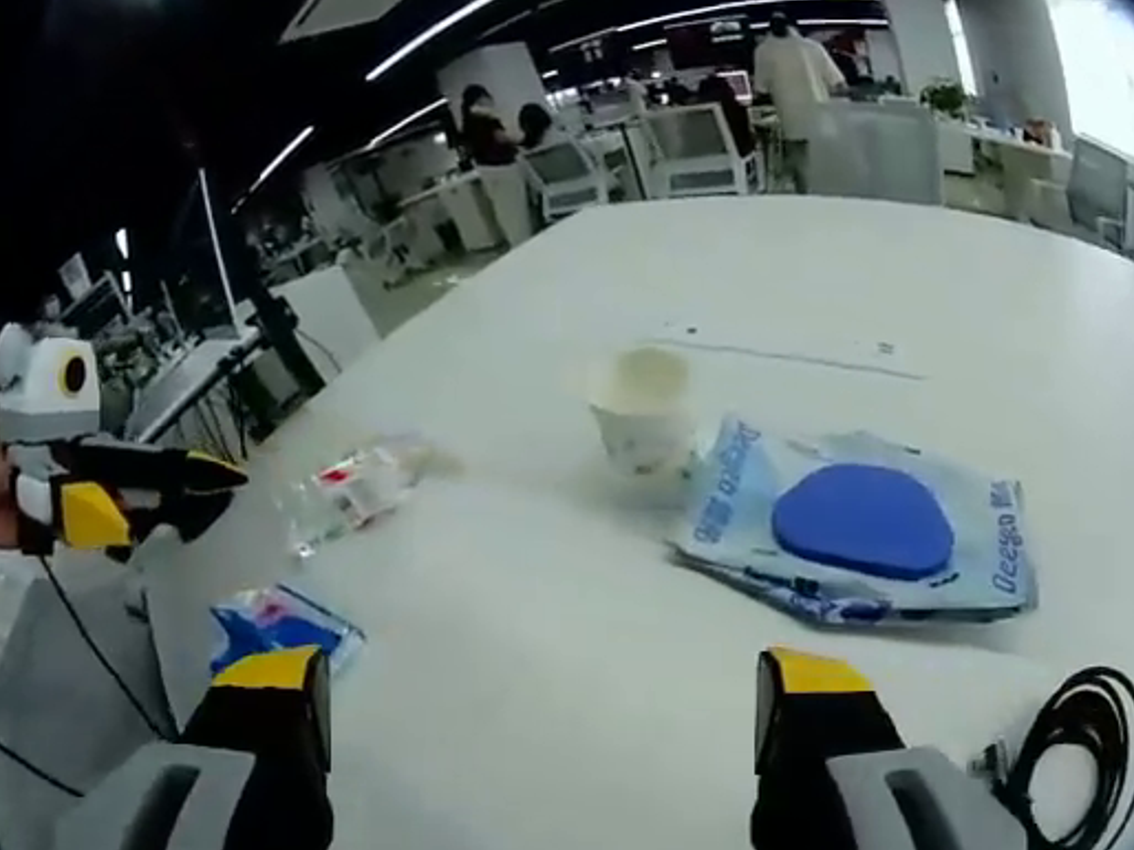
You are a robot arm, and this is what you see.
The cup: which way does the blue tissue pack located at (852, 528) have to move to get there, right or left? left
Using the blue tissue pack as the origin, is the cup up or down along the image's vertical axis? up
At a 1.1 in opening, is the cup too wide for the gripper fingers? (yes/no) Yes.
